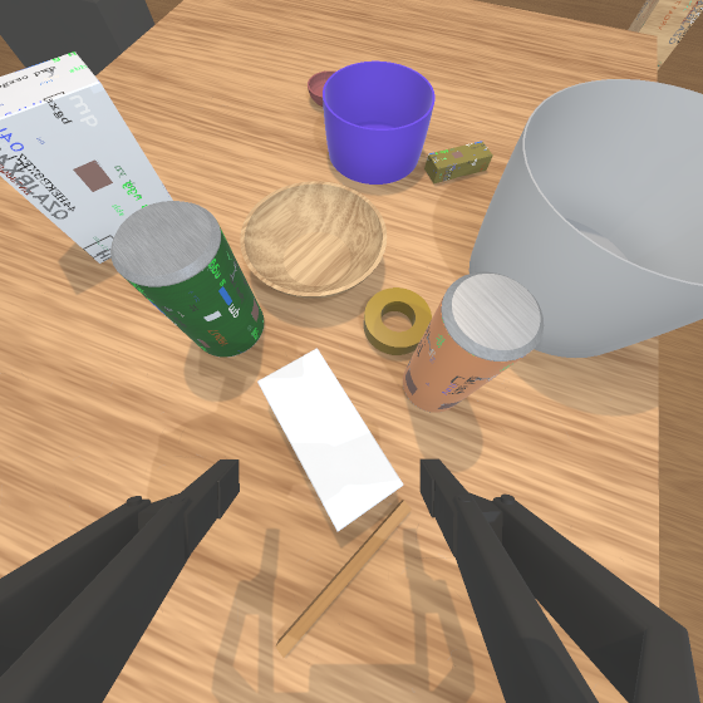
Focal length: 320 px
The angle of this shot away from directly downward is 22°.
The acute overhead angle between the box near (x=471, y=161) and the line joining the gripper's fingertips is 19°.
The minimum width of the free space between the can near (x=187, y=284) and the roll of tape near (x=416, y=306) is 9.5 cm.
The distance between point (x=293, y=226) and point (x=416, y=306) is 16.1 cm.
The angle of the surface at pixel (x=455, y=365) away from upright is 0°.
